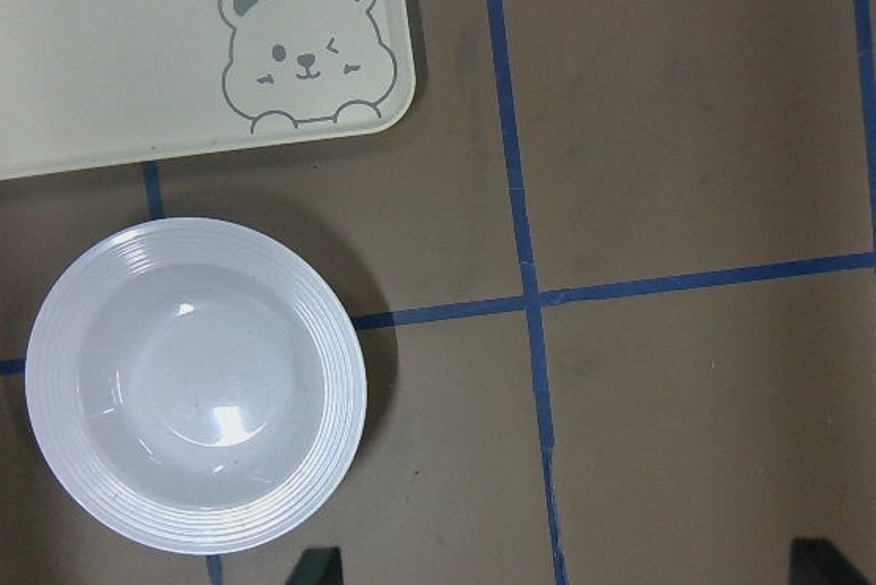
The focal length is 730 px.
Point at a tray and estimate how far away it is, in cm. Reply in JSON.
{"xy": [126, 43], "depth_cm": 48.0}
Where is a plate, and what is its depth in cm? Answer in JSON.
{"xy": [196, 383], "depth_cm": 49.9}
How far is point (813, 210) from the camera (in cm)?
48.7
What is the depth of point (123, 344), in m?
0.488
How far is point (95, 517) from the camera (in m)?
0.517
